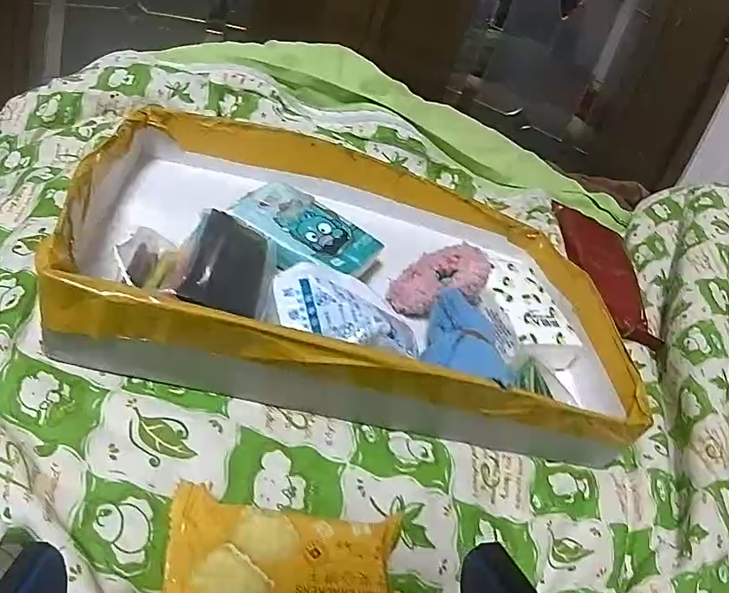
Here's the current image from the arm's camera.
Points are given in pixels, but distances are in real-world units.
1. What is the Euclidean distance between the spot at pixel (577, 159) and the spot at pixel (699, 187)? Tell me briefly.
I get 71 centimeters.
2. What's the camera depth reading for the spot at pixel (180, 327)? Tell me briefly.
Roughly 18 centimeters.
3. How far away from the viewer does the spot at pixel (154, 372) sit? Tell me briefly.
Roughly 20 centimeters from the viewpoint.
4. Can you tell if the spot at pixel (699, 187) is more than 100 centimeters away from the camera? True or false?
False.
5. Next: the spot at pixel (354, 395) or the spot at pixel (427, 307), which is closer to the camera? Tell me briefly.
The spot at pixel (354, 395) is nearer.
